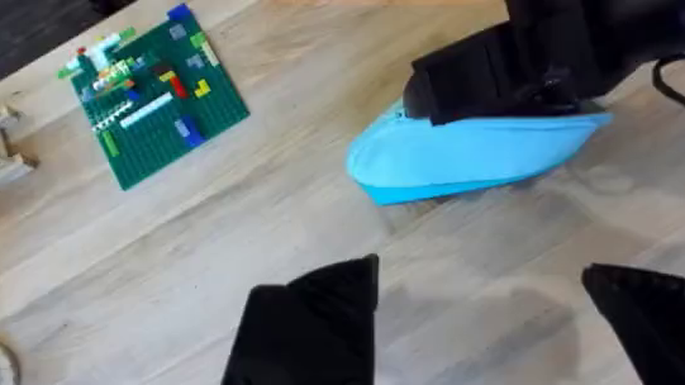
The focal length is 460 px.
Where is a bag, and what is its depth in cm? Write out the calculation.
Pixel: (471, 152)
Edges: (347, 151), (564, 161)
Apparent span = √((564 - 347)² + (161 - 151)²) = 217 px
Actual span ≈ 19.2 cm
Distance = focal length × actual span / apparent span = 460 × 19.2 / 217 = 40.7 cm
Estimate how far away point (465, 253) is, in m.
0.449
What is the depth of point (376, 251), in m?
0.458
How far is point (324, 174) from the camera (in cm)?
48.1
